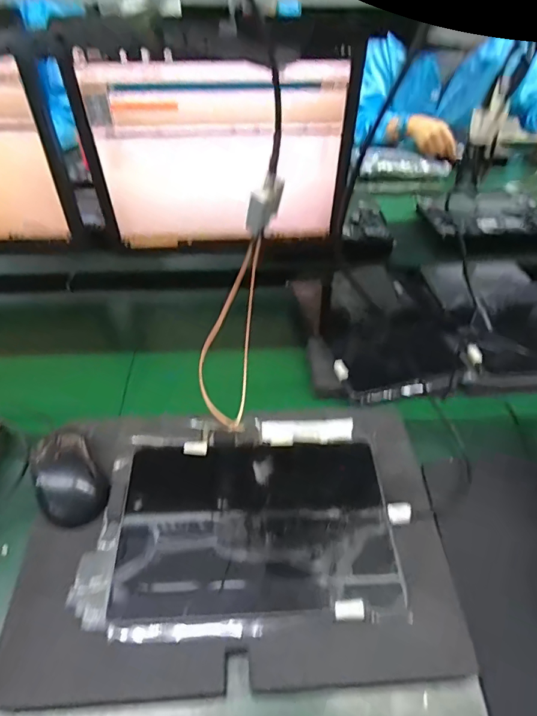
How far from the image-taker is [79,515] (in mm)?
417

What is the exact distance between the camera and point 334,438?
0.485 meters

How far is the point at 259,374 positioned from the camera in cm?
56.8

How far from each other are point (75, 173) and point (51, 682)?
0.665 meters

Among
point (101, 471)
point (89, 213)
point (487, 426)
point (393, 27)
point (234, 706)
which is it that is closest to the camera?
point (234, 706)

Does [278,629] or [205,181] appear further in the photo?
[205,181]

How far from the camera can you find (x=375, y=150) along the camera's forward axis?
1.040 meters

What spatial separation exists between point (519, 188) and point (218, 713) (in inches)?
49.89

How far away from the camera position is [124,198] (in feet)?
2.082

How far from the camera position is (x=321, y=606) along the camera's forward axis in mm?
372

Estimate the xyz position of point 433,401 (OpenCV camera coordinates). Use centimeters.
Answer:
(20.0, 5.3, 52.6)

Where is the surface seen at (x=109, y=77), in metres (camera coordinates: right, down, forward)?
(-0.190, -0.335, 0.520)

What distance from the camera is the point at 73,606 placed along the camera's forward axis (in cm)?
37.1

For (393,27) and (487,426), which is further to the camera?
(393,27)

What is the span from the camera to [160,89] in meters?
0.531

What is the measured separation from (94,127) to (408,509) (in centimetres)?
58.3

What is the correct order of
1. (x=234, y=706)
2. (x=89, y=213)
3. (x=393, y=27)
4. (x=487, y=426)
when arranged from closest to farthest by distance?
1. (x=234, y=706)
2. (x=487, y=426)
3. (x=89, y=213)
4. (x=393, y=27)

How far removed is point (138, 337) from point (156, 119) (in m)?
0.374

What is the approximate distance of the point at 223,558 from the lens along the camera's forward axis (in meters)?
0.383

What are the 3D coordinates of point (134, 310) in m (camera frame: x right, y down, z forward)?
(-0.238, -0.085, 0.771)

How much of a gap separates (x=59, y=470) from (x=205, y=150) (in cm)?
44.7

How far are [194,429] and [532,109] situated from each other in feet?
4.251
